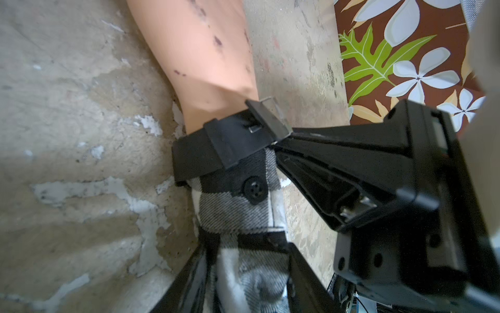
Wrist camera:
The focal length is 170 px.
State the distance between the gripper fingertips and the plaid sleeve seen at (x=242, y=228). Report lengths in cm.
2.2 centimeters
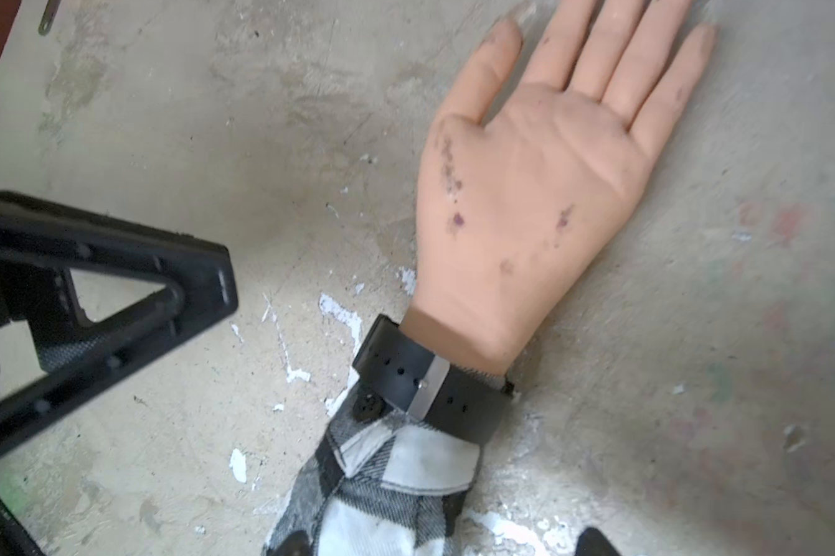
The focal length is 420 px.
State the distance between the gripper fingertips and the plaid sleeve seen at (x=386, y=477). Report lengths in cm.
5.1 centimeters
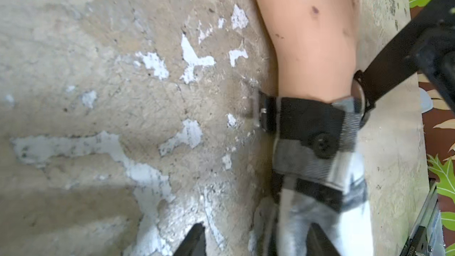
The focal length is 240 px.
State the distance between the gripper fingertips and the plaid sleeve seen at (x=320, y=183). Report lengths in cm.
5.2 centimeters
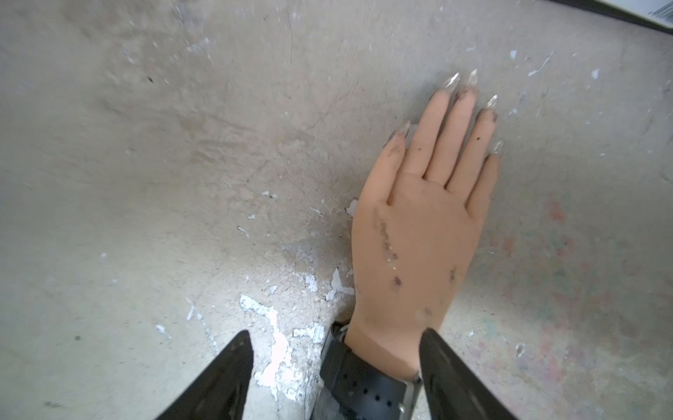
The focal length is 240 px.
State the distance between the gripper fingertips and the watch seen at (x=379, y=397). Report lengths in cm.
5.9 centimeters
